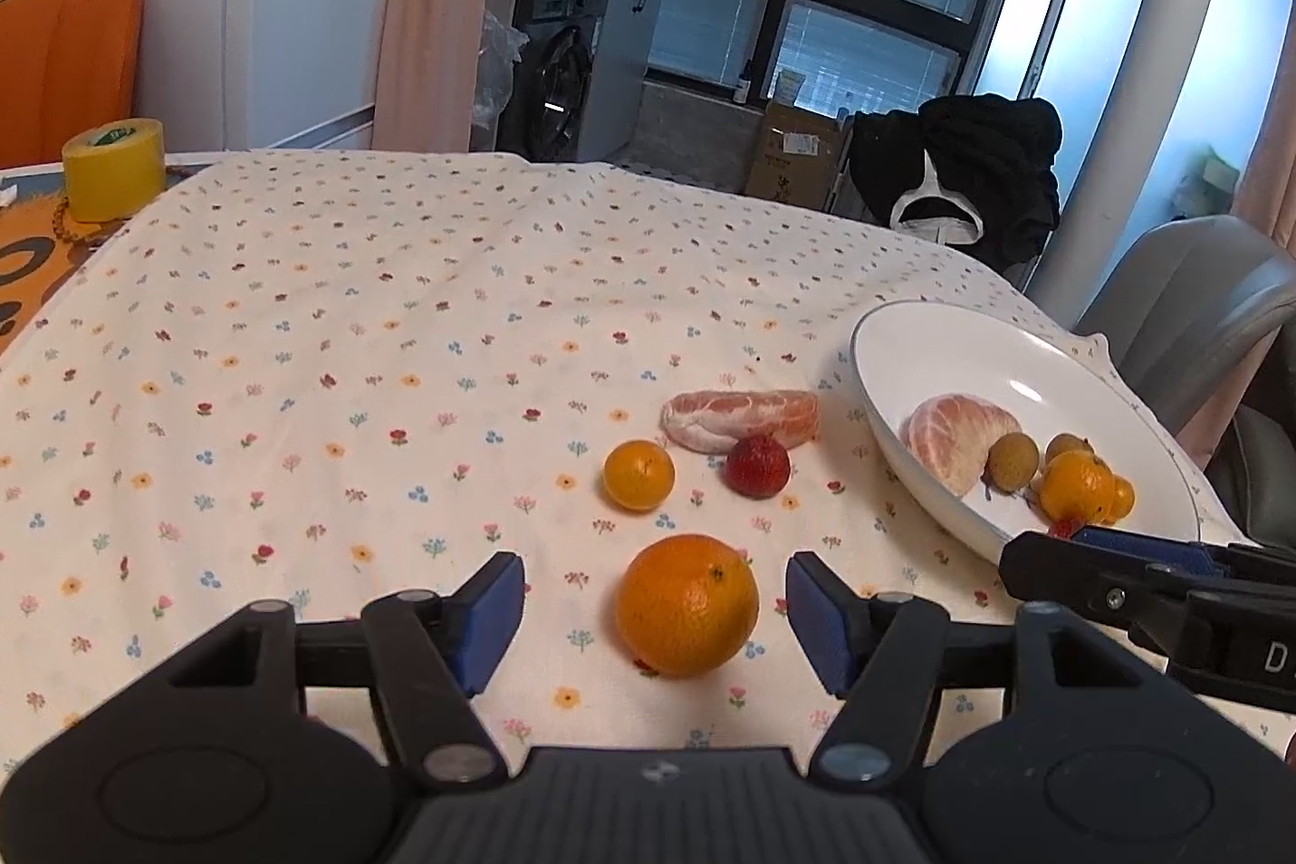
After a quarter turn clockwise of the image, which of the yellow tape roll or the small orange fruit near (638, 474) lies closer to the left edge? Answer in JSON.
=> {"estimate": "the small orange fruit"}
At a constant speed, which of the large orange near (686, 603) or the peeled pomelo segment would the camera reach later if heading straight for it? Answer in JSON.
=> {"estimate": "the peeled pomelo segment"}
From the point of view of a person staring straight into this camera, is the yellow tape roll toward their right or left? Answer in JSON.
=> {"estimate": "right"}
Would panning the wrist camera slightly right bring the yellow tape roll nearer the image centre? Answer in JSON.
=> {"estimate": "no"}
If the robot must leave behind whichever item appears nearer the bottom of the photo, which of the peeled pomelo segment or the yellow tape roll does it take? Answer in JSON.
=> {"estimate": "the yellow tape roll"}
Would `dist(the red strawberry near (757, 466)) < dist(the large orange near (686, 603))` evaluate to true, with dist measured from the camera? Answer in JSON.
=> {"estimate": "no"}
